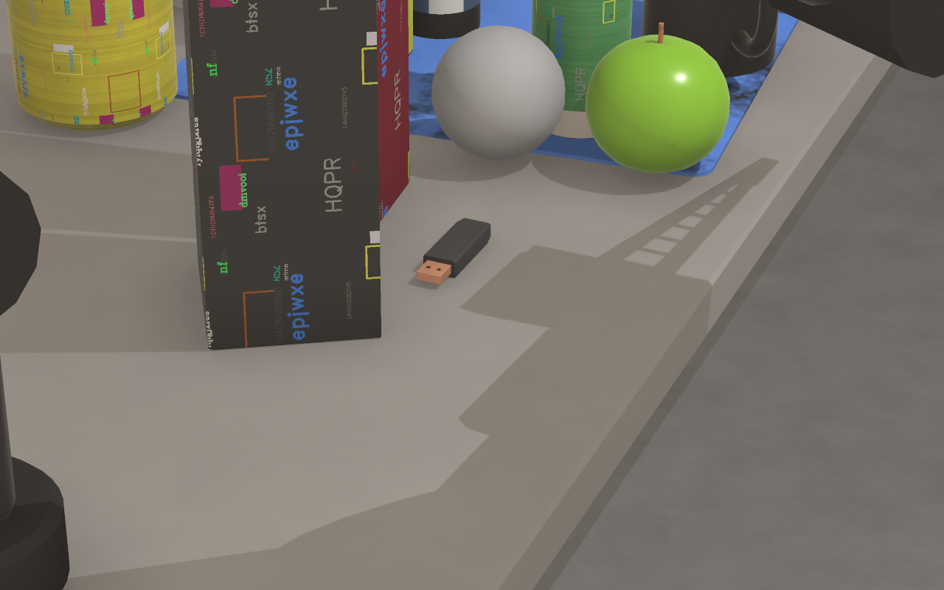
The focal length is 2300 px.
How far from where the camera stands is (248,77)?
93.7 centimetres

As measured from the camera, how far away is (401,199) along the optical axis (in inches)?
44.23

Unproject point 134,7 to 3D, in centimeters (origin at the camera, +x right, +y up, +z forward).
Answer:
(-16.9, 14.5, 115.6)

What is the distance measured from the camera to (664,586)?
2085 mm

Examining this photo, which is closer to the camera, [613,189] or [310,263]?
[310,263]

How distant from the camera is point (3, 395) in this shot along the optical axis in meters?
0.811

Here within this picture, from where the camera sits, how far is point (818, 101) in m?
1.227

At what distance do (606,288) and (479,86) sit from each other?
0.437 ft

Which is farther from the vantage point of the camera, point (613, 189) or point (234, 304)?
point (613, 189)

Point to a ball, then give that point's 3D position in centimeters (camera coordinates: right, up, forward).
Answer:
(498, 92), at (1.3, 9.8, 111.5)

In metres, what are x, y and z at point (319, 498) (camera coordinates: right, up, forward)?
(-0.059, -0.079, 0.898)

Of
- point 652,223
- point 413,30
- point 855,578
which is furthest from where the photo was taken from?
point 855,578

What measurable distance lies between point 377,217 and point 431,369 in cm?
6.9

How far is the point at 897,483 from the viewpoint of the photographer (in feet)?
7.326

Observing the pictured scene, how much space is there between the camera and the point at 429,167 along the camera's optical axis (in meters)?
1.155

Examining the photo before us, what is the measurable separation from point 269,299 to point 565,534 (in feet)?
0.561

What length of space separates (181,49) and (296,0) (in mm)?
372

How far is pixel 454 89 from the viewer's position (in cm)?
112.3
